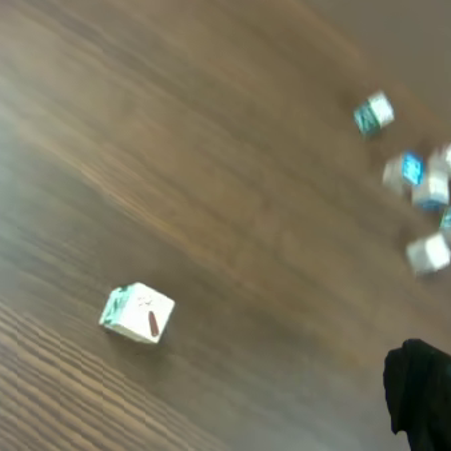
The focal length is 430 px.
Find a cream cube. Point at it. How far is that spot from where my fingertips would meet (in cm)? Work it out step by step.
Where the fingertips would meet: at (185, 364), depth: about 9.5 cm
Cream cube: at (139, 308), depth: about 28.2 cm
Ahead = object depth - fingertip depth = 28.2 - 9.5 = 18.7 cm
Right of the fingertips: about -3.2 cm
Down from the fingertips: about 3.0 cm
Straight-line distance = sqrt(ahead^2 + right^2 + down^2) = sqrt(18.7^2 + (-3.2)^2 + 3.0^2) = 19.2 cm
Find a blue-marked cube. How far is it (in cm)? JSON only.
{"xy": [372, 115], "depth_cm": 52.0}
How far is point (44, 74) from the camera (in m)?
0.41
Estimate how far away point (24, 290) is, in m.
0.35
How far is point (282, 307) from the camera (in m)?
0.43
